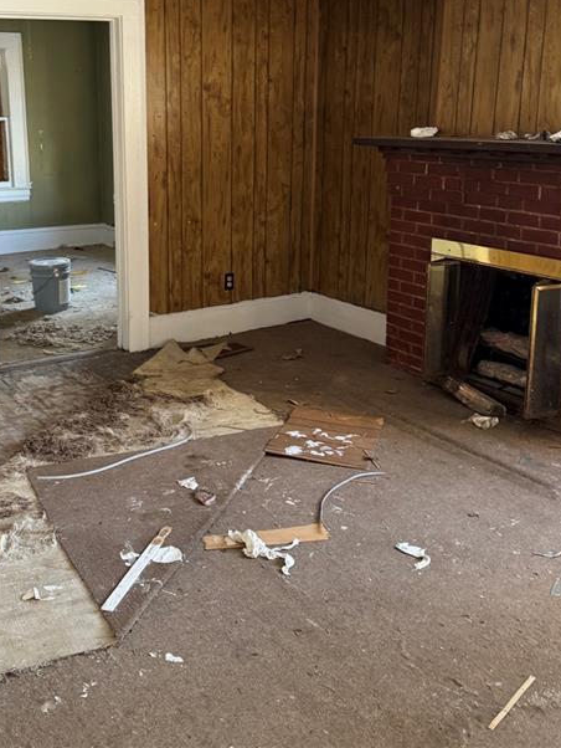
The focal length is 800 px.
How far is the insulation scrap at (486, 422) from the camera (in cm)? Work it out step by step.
Opposite edges: (468, 418), (499, 423)
True span ≈ 14.9 cm
Span in the image = √((499 - 468)² + (423 - 418)²) = 31 px
Depth = focal length · true span / span in the image = 800 · 14.9 / 31 = 384.5 cm
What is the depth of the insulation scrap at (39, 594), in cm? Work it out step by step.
Opposite edges: (22, 595), (59, 593)
True span ≈ 12.2 cm
Span in the image = √((59 - 22)² + (595 - 593)²) = 37 px
Depth = focal length · true span / span in the image = 800 · 12.2 / 37 = 263.8 cm
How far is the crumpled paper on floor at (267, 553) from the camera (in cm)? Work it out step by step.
Opposite edges: (225, 538), (292, 553)
True span ≈ 24.3 cm
Span in the image = √((292 - 225)² + (553 - 538)²) = 69 px
Depth = focal length · true span / span in the image = 800 · 24.3 / 69 = 281.7 cm
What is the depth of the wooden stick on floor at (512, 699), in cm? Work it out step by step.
Opposite edges: (534, 676), (489, 730)
True span ≈ 18.7 cm
Span in the image = √((534 - 489)² + (730 - 676)²) = 70 px
Depth = focal length · true span / span in the image = 800 · 18.7 / 70 = 213.7 cm
